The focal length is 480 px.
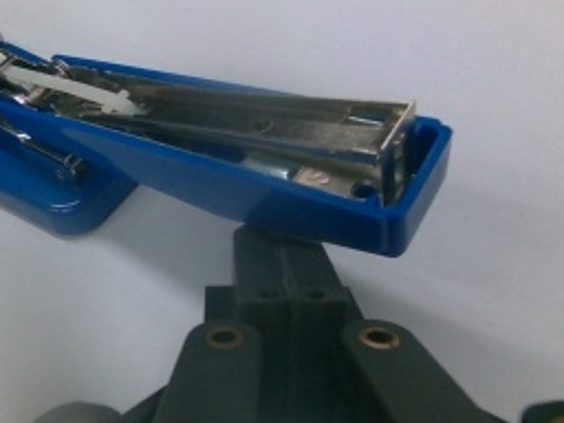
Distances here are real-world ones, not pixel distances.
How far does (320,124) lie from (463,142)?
0.283ft

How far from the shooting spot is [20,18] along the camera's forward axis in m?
0.205

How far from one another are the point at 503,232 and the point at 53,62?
0.434 feet

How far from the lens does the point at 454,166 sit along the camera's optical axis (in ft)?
0.491

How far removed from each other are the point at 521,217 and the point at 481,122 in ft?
0.122

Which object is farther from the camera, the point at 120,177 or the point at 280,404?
the point at 120,177

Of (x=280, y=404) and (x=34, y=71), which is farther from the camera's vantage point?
(x=34, y=71)

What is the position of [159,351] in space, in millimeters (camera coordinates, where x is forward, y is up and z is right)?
(113, -34, -30)

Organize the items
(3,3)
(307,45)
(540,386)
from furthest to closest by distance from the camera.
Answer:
(3,3) > (307,45) > (540,386)

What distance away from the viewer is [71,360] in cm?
11.1

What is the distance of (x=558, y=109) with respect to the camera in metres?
0.164

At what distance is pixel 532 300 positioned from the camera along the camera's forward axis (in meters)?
0.123

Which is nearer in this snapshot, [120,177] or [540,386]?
[540,386]

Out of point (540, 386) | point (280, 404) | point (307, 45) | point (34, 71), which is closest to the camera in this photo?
point (280, 404)

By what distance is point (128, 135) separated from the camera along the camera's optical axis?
92 millimetres

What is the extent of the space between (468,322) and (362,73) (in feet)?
0.316

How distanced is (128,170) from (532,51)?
5.88 inches

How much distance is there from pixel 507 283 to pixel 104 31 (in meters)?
0.176

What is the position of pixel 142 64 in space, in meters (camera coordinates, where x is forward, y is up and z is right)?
(0.182, 0.057, -0.054)

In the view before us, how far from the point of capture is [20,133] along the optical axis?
130 millimetres

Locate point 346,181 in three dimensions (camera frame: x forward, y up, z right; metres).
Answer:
(0.081, 0.005, 0.010)

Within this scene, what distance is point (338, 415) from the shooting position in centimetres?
7.3

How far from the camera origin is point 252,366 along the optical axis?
62mm
